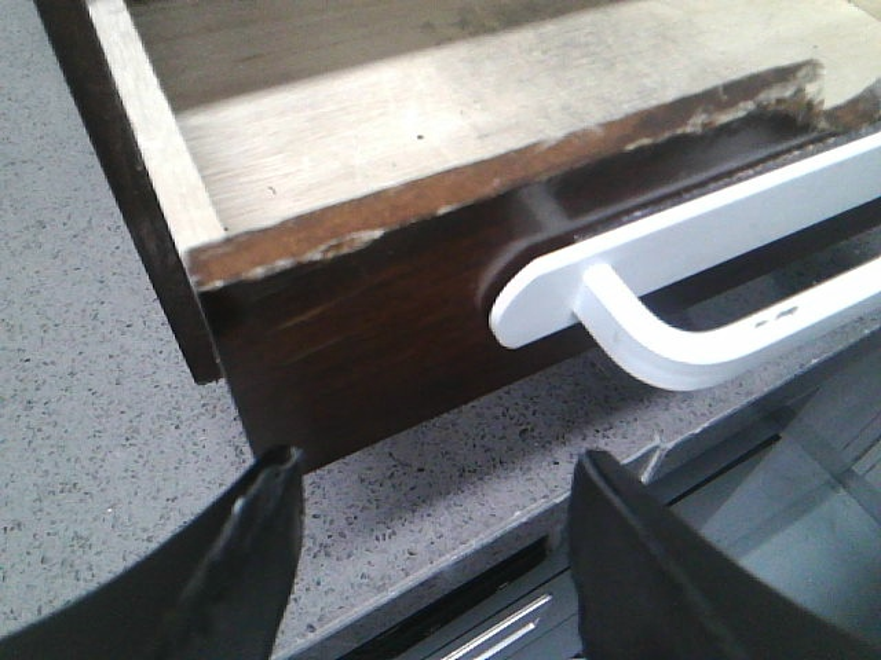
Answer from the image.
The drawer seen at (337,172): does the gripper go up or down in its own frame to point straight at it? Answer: up
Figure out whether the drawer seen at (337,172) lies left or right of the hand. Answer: left
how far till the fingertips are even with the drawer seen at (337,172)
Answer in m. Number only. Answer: 0.160
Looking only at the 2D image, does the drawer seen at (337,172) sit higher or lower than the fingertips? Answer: higher
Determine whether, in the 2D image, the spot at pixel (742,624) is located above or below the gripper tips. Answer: below
